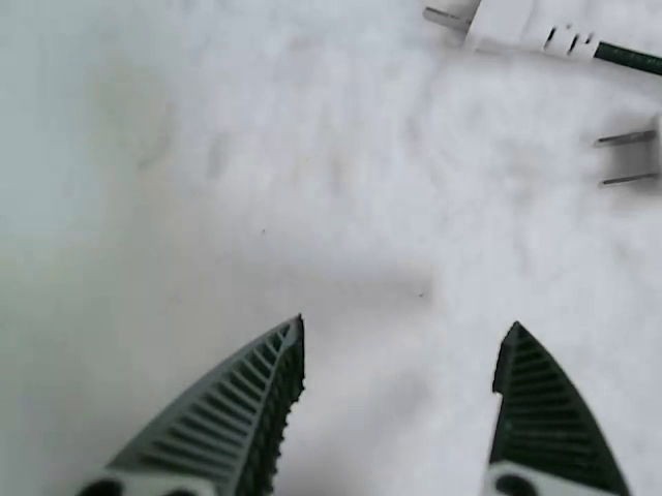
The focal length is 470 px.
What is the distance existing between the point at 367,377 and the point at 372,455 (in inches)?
0.95

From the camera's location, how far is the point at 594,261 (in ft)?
0.439

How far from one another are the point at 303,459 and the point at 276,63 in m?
0.123

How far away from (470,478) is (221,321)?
8.9cm

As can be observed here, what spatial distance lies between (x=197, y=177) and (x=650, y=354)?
0.144 metres

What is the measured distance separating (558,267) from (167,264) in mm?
119

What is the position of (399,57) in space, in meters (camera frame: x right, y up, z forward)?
(0.024, 0.054, 0.139)

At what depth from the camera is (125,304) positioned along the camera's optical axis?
0.155 meters

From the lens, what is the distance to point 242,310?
0.149 metres

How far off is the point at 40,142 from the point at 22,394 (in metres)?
0.087

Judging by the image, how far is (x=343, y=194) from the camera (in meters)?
0.143

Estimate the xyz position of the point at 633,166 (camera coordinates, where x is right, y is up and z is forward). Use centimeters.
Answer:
(8.7, 2.1, 13.1)

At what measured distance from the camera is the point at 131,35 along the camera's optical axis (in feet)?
0.499

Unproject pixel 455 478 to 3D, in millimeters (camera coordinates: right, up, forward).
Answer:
(41, -71, 143)

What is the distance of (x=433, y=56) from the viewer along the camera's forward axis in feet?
0.452

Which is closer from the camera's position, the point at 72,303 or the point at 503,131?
the point at 503,131

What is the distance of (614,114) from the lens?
5.15 inches

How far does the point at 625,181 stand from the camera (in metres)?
0.131

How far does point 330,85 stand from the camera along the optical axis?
143mm

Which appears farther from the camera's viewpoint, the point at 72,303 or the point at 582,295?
the point at 72,303
